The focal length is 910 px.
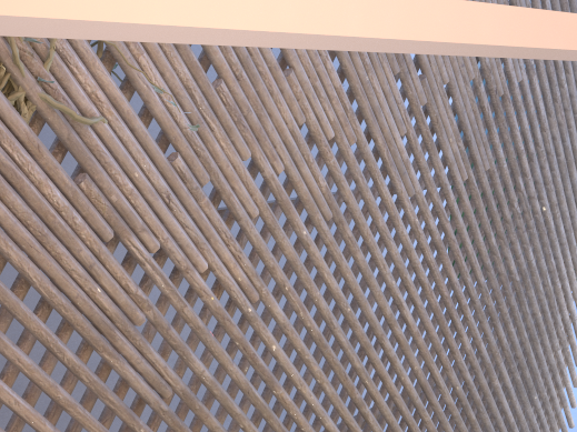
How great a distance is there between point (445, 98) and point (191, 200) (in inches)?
55.0

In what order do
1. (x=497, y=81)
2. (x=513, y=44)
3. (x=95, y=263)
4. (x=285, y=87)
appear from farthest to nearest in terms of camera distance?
(x=497, y=81)
(x=285, y=87)
(x=95, y=263)
(x=513, y=44)

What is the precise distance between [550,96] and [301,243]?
6.23 ft

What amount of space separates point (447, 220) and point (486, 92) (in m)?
0.60

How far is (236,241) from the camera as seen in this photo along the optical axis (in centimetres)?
246

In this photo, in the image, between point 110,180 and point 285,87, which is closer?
point 110,180

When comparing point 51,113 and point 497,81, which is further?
point 497,81

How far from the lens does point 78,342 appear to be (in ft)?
12.2

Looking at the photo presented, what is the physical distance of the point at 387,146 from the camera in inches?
124

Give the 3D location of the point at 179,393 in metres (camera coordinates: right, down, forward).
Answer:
(-0.27, 0.42, 2.27)

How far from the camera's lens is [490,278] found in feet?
12.9

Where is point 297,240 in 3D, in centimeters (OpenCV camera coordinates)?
(3, 7, 284)

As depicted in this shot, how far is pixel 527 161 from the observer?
13.5 ft

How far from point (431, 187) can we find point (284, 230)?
81 cm

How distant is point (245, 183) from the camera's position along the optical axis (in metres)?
2.49

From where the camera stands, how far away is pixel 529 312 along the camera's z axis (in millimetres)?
4308

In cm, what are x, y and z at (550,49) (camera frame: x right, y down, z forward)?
(6, -4, 24)

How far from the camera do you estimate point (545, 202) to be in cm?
435

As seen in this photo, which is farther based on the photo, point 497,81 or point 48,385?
point 497,81

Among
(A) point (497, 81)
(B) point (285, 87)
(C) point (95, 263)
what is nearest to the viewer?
(C) point (95, 263)

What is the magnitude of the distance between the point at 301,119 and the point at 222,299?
5.98 feet

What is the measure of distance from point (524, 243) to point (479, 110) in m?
0.69

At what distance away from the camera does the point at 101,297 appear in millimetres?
2033
